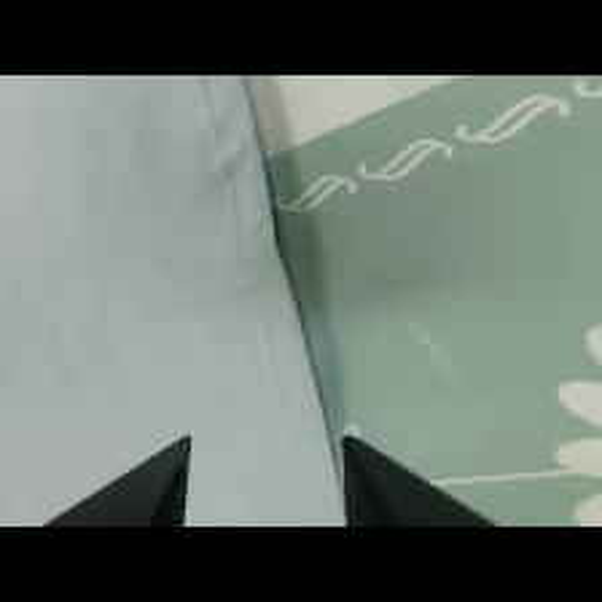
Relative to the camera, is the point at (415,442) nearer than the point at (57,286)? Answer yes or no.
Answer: yes
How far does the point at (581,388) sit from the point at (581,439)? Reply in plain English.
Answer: Looks like 1.8 centimetres.
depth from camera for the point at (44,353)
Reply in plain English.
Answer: Roughly 33.8 centimetres from the viewpoint.
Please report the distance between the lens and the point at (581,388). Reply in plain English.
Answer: Depth: 20.5 centimetres.
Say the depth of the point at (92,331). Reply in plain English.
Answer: Depth: 31.6 centimetres.
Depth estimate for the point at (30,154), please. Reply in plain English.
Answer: Approximately 31.1 centimetres.
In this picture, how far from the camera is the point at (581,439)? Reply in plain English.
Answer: It's about 20.8 centimetres away.
